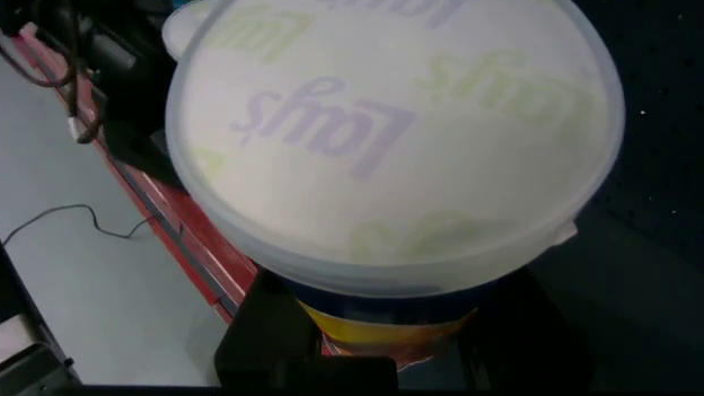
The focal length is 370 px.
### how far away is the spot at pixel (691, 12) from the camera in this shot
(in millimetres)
252

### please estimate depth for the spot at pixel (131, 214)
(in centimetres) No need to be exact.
141

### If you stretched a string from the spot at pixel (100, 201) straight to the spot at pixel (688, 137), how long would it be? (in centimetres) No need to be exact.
171

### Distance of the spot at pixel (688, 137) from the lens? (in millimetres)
292

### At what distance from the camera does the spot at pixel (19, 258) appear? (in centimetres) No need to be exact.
133

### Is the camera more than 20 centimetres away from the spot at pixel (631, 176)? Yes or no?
yes

